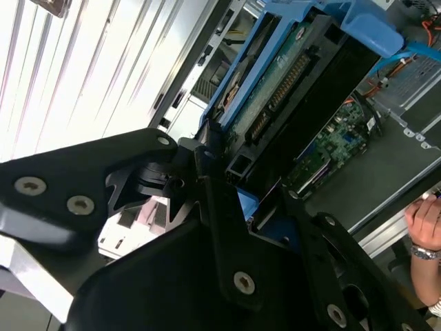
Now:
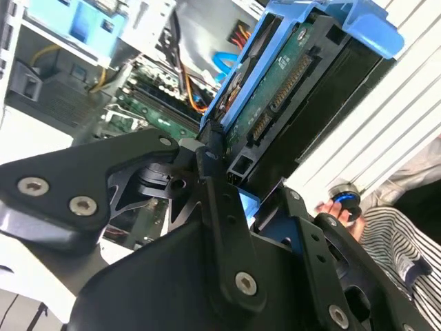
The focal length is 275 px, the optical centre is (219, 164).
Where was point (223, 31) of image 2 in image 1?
hidden
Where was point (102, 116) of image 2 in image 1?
hidden
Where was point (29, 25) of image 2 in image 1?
[250, 10]
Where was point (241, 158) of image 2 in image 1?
moved
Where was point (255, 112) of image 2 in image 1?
moved
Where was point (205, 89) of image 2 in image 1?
hidden
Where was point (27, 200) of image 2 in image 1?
on the gripper
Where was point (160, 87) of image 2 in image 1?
hidden
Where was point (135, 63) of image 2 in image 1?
hidden
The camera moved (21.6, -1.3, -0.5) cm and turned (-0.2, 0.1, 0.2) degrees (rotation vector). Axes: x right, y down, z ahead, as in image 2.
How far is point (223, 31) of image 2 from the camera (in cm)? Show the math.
Match in image 1: hidden, so can't triangulate
Estimated depth ≈ 42.1 cm
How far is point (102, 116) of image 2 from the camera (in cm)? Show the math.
Match in image 1: hidden, so can't triangulate
Estimated depth ≈ 44.8 cm
